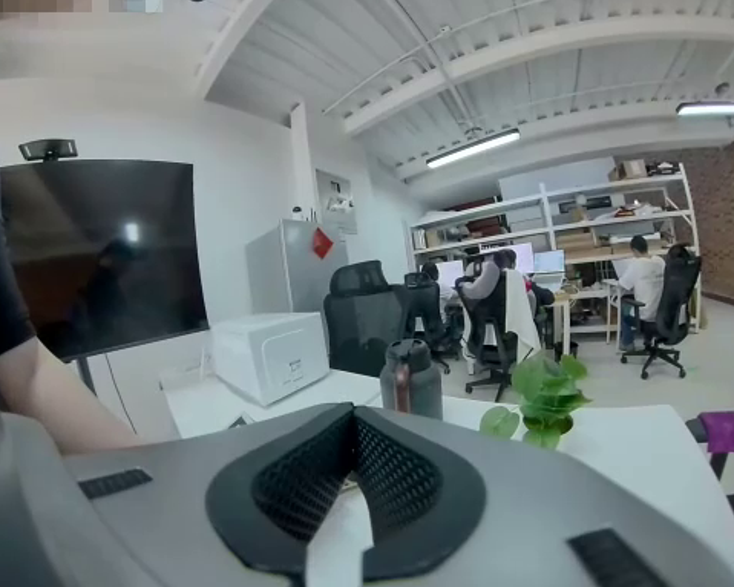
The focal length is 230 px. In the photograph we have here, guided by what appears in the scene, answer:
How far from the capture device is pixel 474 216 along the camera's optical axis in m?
2.885

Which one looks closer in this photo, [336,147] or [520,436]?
[520,436]

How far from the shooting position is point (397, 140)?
2.573 m

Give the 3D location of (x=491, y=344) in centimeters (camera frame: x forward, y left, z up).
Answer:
(152.8, -88.4, -36.1)

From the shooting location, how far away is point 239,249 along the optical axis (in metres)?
1.490

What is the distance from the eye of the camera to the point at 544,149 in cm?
235.0

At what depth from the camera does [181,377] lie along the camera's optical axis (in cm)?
93.3

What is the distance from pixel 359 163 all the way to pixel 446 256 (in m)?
1.964

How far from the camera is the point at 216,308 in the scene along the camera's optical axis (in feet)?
4.435

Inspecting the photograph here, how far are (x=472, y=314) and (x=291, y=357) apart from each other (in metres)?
1.428

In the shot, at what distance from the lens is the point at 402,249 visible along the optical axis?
10.402ft

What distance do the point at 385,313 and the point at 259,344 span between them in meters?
0.657

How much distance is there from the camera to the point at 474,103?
1919 mm

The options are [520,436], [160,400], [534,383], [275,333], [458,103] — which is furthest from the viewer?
[458,103]

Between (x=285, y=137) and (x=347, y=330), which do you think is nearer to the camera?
(x=347, y=330)

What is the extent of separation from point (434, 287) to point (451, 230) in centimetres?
187.4

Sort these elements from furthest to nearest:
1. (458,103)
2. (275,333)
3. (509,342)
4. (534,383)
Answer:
(458,103) → (509,342) → (275,333) → (534,383)

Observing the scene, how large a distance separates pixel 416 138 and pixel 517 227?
2571 mm

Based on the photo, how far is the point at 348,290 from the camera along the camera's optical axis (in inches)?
49.88

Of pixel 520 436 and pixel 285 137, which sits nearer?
pixel 520 436

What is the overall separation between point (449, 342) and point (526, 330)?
47.50 inches

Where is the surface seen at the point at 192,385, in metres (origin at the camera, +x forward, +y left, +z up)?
(0.840, 0.774, -0.414)

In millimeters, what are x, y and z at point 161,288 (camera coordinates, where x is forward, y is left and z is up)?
(676, 751, 15)
